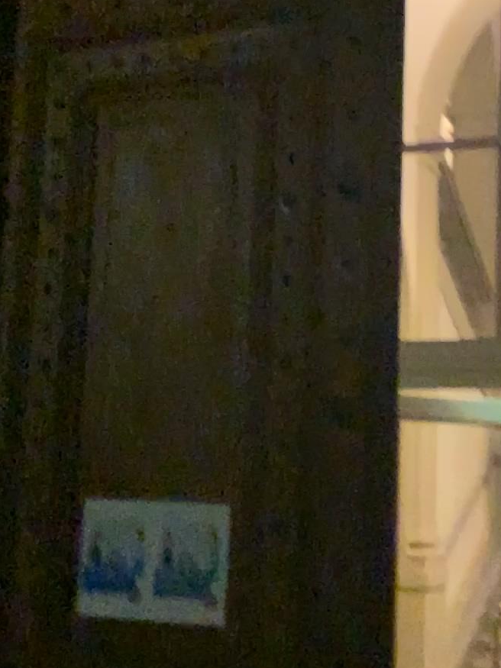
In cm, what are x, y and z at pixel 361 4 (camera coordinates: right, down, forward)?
(28, -84, 309)

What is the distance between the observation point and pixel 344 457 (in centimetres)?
295

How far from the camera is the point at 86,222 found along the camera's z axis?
11.1 ft

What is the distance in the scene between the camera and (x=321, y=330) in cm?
303

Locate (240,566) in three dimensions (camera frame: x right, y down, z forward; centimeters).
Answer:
(-2, 57, 304)

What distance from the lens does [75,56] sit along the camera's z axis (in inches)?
136

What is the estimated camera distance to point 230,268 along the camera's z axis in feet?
10.4

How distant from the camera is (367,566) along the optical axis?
2.90 metres

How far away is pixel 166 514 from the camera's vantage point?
3.16 meters

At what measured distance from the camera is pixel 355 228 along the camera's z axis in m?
3.03

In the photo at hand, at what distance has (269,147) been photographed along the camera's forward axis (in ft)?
10.4
